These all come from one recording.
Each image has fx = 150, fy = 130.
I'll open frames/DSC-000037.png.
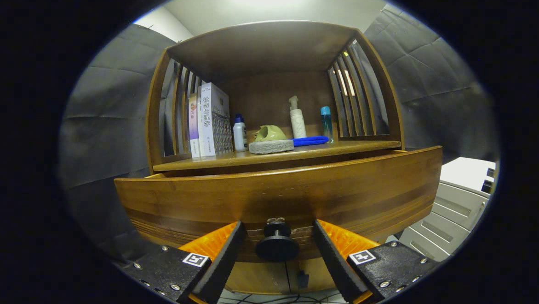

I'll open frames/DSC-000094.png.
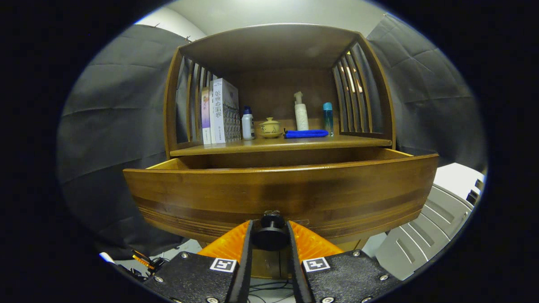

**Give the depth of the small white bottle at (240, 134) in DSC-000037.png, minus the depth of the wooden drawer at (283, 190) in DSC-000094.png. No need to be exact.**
30 cm

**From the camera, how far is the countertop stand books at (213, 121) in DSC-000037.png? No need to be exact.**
about 40 cm

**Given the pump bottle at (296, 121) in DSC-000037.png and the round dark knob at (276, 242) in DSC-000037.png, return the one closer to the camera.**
the round dark knob

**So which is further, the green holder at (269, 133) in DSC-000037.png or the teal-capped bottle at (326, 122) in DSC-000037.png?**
the teal-capped bottle

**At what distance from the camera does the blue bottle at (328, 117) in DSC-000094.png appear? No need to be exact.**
about 51 cm

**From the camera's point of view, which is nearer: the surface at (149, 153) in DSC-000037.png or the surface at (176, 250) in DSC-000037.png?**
the surface at (176, 250) in DSC-000037.png

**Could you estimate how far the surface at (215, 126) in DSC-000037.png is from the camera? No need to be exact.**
about 41 cm

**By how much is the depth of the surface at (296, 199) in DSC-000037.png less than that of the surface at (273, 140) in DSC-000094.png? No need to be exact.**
30 cm

